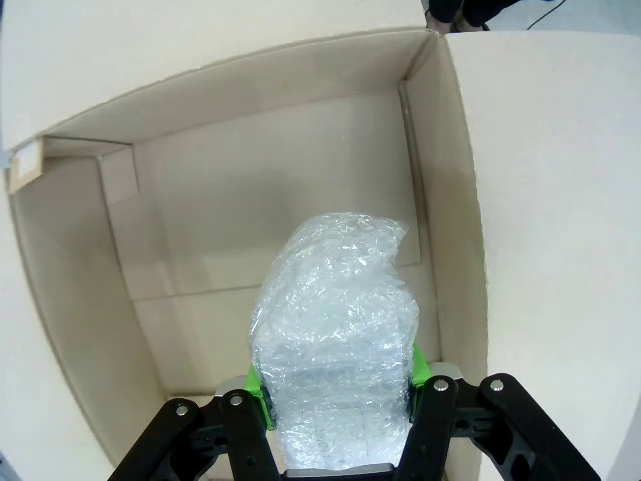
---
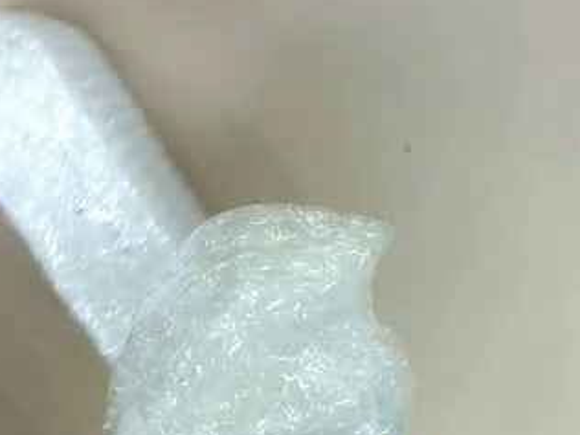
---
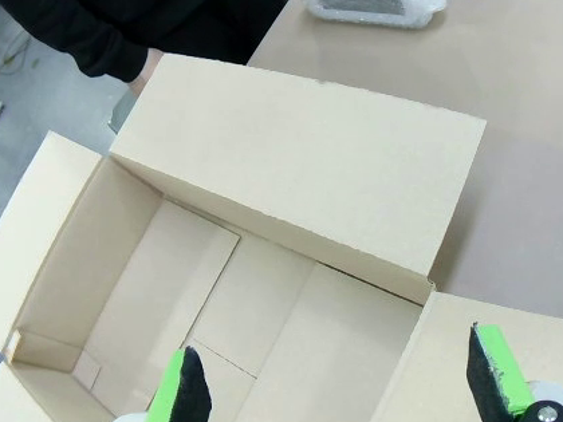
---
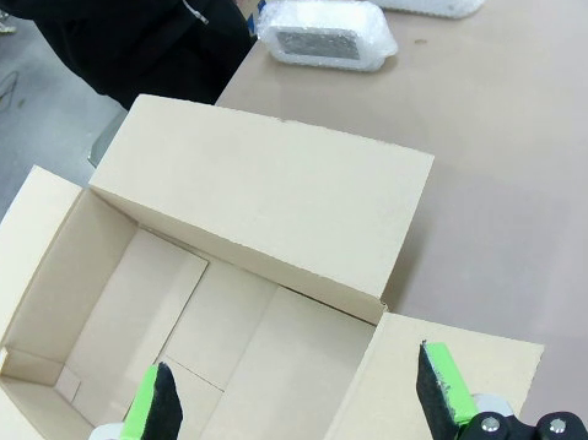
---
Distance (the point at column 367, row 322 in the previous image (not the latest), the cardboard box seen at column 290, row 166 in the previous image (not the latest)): 151 mm
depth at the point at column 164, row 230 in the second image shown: 237 mm
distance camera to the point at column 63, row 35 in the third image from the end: 246 mm
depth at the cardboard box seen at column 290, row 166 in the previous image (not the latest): 376 mm
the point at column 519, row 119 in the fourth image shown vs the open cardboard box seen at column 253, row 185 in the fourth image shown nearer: the open cardboard box seen at column 253, row 185 in the fourth image shown
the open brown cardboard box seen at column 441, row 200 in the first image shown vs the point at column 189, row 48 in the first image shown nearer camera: the point at column 189, row 48 in the first image shown
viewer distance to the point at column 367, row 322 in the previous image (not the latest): 409 mm
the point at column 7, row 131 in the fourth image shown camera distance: 2456 mm
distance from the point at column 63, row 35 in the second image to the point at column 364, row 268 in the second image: 176 mm
